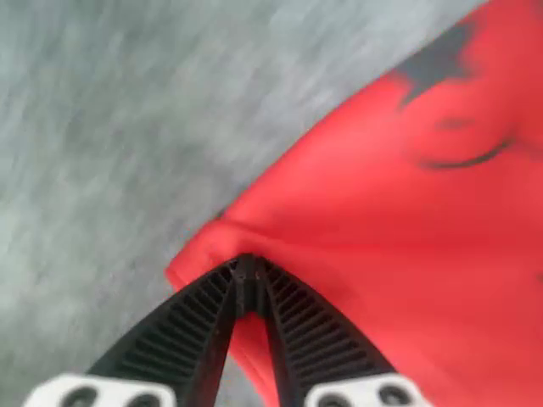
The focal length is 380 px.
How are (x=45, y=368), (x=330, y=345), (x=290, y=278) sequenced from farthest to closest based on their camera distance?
(x=45, y=368), (x=290, y=278), (x=330, y=345)

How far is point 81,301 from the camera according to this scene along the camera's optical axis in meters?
0.149

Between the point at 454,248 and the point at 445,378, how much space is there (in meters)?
0.049

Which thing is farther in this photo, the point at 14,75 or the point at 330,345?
the point at 14,75

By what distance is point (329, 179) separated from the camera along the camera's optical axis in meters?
0.124

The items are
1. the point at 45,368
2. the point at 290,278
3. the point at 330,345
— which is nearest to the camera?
the point at 330,345

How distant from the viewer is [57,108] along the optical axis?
0.126 metres

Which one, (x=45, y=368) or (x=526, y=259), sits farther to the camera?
(x=45, y=368)

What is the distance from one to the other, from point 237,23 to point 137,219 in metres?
0.075

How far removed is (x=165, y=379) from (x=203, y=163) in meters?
0.071

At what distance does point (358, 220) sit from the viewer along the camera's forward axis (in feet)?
0.417

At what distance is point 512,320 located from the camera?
131 mm

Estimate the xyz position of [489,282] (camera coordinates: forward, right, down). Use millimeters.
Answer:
(129, 70, 27)

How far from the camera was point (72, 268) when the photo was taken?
14.5cm

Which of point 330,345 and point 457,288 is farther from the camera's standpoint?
point 457,288

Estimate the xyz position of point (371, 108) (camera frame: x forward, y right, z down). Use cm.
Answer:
(12.3, 2.9, -3.1)

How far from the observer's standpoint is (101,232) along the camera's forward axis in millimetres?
140

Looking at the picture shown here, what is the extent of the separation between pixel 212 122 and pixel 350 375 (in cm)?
8.6

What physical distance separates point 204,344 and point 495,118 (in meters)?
0.109

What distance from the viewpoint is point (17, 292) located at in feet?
0.486

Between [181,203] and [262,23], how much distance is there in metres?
0.065

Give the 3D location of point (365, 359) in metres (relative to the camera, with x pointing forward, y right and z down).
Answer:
(0.087, 0.019, 0.035)

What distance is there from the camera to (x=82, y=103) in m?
0.125
